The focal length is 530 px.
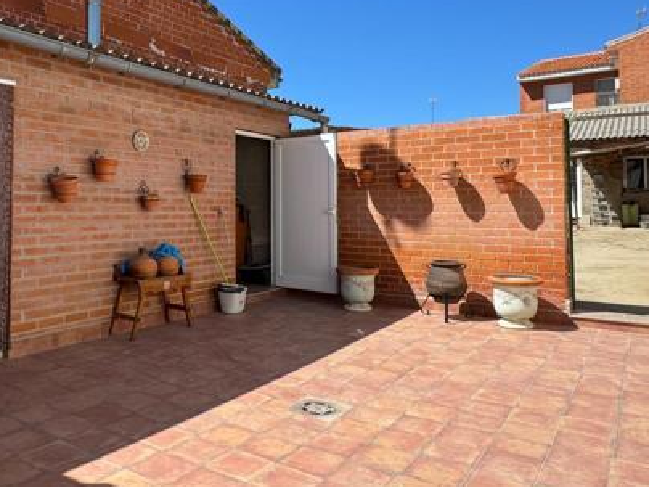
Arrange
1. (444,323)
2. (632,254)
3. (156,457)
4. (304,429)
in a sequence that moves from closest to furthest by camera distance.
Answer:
1. (156,457)
2. (304,429)
3. (444,323)
4. (632,254)

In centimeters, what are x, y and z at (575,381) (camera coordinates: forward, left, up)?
(502, -196, -109)

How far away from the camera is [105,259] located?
5491 mm

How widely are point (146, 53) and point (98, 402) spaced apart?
511cm

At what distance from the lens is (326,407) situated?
4017mm

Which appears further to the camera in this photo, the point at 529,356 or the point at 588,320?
the point at 588,320

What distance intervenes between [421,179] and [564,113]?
1894 mm

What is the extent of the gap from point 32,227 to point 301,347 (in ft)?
9.67

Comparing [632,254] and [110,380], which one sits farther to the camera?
[632,254]

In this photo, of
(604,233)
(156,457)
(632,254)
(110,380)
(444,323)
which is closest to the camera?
(156,457)

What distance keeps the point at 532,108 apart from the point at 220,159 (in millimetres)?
22360

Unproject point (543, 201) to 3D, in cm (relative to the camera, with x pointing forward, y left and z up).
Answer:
(733, -262, 58)

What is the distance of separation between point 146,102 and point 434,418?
446 cm

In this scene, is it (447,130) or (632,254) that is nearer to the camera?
(447,130)

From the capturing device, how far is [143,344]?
5.34 m

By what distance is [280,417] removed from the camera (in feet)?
12.4

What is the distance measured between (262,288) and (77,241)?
152 inches

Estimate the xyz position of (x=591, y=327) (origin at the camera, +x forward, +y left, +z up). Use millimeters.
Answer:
(7148, -2990, -913)

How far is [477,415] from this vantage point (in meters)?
4.10

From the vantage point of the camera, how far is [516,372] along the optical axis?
5.21 meters

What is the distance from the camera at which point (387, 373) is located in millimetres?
4917

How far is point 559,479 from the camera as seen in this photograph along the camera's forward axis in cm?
323

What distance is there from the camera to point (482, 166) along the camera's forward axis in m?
7.57
